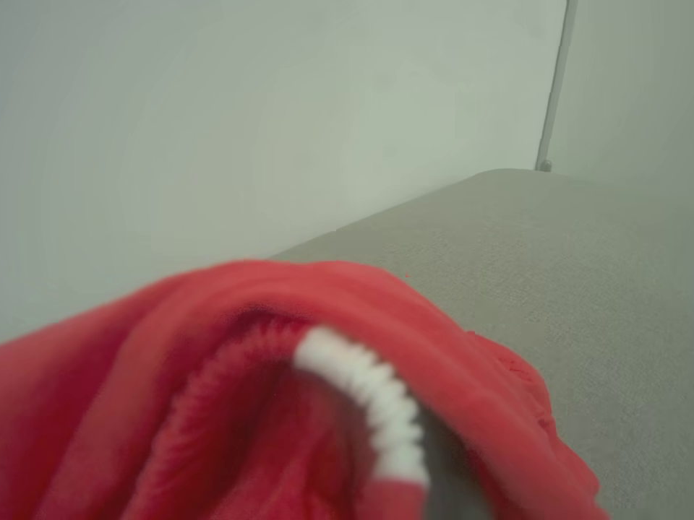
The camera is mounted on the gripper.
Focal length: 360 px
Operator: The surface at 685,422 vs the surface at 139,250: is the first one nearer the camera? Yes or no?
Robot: Yes
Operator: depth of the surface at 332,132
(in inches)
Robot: 21.1 inches
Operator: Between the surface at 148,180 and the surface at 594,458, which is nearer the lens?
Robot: The surface at 594,458
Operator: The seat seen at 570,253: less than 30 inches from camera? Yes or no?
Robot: Yes
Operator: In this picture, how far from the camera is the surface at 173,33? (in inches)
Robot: 14.9 inches
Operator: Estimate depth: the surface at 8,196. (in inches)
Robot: 13.8 inches
